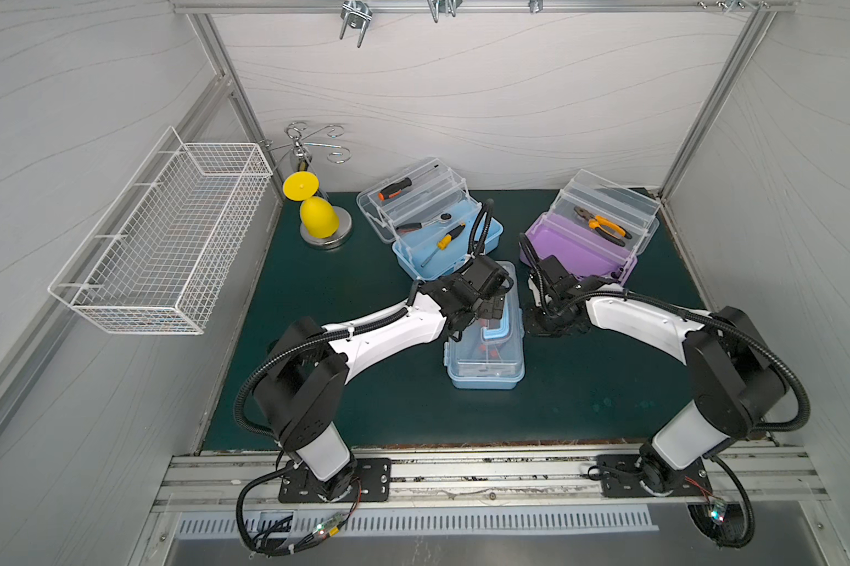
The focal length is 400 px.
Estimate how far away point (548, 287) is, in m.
0.731
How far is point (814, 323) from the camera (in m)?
0.764
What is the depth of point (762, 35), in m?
0.887
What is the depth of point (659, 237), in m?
1.078
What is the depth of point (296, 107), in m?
1.025
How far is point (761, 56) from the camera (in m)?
0.913
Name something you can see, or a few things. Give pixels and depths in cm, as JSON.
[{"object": "white wire basket", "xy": [170, 252], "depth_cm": 70.0}, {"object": "orange black pliers", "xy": [608, 229], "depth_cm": 106.6}, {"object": "small metal clamp", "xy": [536, 1], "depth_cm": 79.8}, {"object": "wire hook rack", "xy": [297, 146], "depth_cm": 91.7}, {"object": "aluminium crossbar rail", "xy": [179, 0], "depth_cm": 77.8}, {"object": "yellow handled screwdriver", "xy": [443, 243], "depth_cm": 109.1}]
